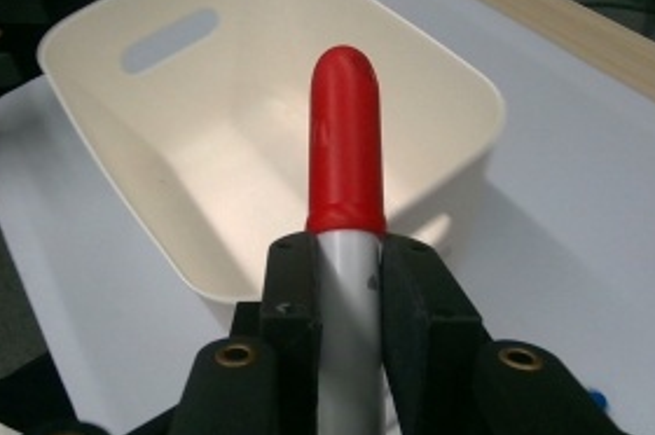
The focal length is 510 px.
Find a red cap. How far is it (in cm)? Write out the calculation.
Location: (347, 164)
Edges: (312, 140), (380, 140)
Apparent size = 380 − 312 = 68 px
True size ≈ 1.7 cm
Depth = focal length × true size ÷ apparent size = 510 × 1.7 ÷ 68 = 12.8 cm
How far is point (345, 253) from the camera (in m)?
0.103
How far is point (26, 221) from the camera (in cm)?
44.5
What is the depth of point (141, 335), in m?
0.370
